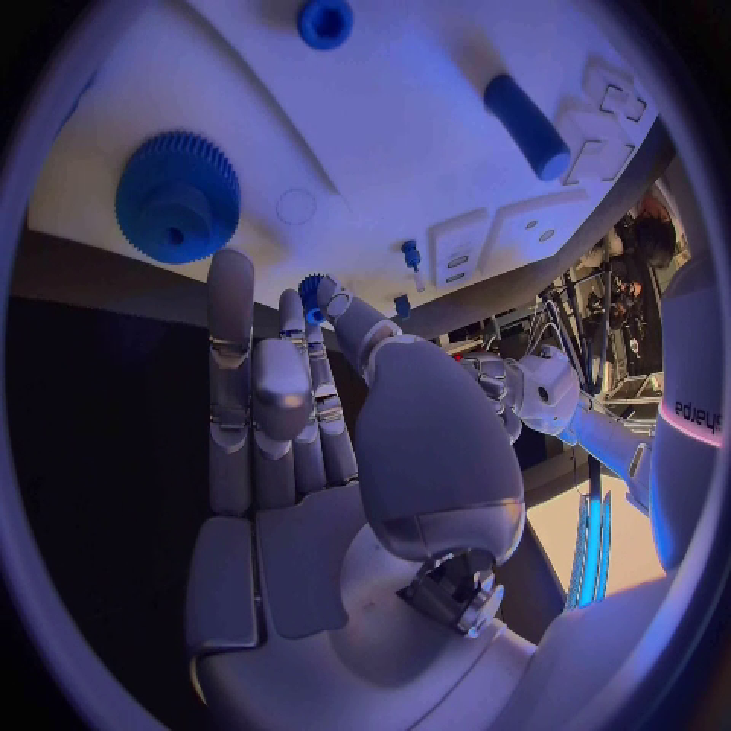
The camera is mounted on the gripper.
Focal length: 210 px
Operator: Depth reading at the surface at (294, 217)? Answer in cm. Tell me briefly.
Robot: 10.5 cm from the camera.
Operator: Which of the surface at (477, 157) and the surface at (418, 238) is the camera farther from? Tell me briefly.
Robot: The surface at (418, 238) is deeper.
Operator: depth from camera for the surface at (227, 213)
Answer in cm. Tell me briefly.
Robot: 7.1 cm or so.
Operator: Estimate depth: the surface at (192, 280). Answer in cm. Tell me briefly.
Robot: Depth: 12.3 cm.
